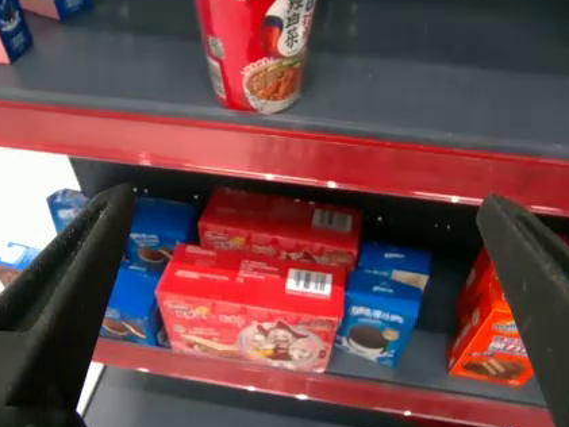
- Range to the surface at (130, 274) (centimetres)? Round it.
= 67
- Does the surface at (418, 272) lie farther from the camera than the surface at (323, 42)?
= Yes.
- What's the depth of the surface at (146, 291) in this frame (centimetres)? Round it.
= 65
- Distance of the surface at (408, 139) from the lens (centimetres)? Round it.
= 34
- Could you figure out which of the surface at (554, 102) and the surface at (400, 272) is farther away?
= surface at (400, 272)
